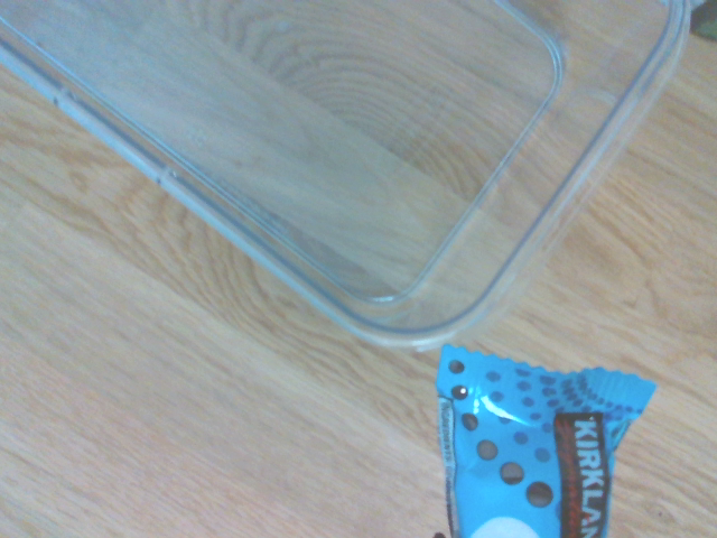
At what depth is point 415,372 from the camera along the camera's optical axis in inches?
11.96

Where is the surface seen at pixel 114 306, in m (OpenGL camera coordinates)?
(-0.105, -0.019, -0.292)

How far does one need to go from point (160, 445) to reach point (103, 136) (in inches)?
5.34

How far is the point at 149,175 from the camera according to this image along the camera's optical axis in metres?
0.300

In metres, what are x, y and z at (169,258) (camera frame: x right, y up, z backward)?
(-0.083, 0.002, -0.297)

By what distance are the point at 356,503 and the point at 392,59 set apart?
0.201 meters

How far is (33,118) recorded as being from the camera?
0.296m

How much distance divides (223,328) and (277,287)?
2.9cm

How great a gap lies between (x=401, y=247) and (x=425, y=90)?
7.5cm

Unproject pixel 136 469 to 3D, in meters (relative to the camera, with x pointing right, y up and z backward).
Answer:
(-0.093, -0.086, -0.286)

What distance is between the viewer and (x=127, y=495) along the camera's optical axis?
0.284 metres

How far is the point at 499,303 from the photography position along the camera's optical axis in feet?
1.019

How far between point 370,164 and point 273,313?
8.1 centimetres

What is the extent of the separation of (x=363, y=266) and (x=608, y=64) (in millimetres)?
154

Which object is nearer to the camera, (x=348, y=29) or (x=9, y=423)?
(x=9, y=423)

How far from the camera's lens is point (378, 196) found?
0.310 metres

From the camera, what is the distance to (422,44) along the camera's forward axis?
320 millimetres

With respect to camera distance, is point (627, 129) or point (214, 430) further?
point (627, 129)

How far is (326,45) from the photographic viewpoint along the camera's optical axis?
12.40 inches

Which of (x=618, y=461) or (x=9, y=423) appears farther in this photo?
(x=618, y=461)

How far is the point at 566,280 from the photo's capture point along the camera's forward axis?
31.5 centimetres
